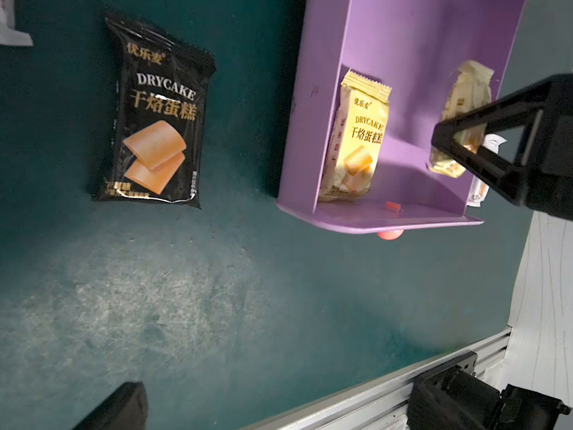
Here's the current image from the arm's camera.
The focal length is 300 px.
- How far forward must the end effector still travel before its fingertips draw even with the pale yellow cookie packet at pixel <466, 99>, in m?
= 0.169
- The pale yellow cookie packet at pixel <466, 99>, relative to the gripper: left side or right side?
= right
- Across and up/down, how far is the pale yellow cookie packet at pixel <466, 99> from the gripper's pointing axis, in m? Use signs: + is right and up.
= [0.132, 0.070]
